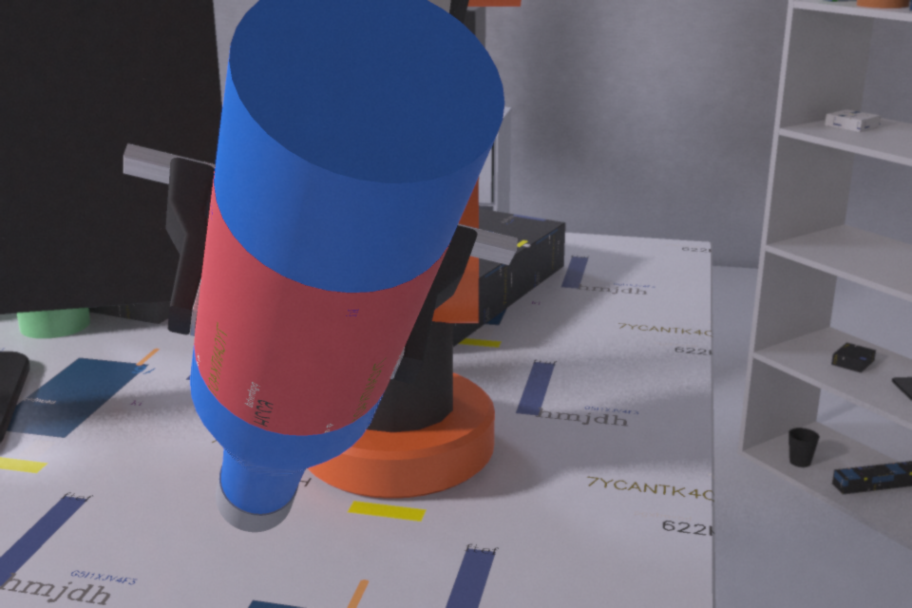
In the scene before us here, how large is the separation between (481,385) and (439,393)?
0.14 meters

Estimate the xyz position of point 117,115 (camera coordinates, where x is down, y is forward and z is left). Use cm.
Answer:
(-13.2, 73.7, 23.8)

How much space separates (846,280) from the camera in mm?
3701

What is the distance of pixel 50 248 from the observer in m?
0.76

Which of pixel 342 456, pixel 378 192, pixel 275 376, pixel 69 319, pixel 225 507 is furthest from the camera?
pixel 69 319

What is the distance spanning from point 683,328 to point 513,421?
0.24m

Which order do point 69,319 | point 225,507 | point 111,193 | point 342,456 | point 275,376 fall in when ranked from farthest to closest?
point 69,319
point 111,193
point 342,456
point 225,507
point 275,376

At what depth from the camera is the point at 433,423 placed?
27.50 inches

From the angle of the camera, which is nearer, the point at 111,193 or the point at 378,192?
the point at 378,192

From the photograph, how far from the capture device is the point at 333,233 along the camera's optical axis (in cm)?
22.3

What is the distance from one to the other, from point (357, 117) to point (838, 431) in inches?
106.10

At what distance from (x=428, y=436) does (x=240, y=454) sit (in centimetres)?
37.3

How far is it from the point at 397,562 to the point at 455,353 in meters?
0.29

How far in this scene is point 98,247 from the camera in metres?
0.77

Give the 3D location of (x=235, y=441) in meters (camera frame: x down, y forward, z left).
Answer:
(0.041, 0.312, 0.066)

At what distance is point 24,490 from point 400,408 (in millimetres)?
254

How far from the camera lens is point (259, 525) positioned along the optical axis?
39.7 centimetres

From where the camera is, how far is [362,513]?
664 millimetres

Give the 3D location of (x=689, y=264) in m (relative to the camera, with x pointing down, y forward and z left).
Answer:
(-0.041, 1.090, -0.242)

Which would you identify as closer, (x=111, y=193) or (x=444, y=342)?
(x=444, y=342)

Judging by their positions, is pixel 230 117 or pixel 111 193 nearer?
pixel 230 117

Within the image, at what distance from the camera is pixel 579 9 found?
360.8cm

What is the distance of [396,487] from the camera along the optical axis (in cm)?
67.2
